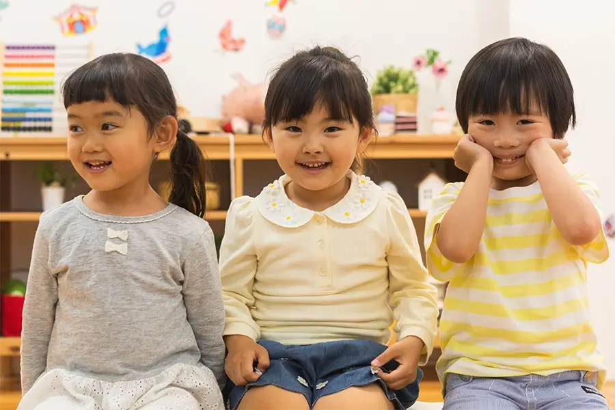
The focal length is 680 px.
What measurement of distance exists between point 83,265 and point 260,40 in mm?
2035

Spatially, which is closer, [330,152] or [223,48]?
[330,152]

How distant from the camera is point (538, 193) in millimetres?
1273

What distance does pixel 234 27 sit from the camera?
3.02 metres

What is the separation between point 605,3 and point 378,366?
209 cm

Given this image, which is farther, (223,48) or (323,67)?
(223,48)

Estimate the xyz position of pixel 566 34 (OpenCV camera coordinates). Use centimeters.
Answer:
(102, -67, 267)

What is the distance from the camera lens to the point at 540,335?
3.94ft

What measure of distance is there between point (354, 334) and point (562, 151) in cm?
52

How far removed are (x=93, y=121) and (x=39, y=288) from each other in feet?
1.02

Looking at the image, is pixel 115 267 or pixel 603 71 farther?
pixel 603 71

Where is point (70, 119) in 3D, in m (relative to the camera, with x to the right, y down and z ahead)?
(-0.43, -0.16, 1.23)

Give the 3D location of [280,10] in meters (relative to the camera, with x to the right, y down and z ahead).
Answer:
(-0.12, -0.86, 3.02)

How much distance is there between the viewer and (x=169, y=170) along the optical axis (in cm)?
141

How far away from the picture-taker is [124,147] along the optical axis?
3.94 ft

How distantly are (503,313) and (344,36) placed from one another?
6.29 feet

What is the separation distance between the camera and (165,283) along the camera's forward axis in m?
1.21

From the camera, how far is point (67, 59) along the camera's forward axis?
9.50ft

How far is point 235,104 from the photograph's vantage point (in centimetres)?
278

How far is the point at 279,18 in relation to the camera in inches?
118

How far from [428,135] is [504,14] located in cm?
81
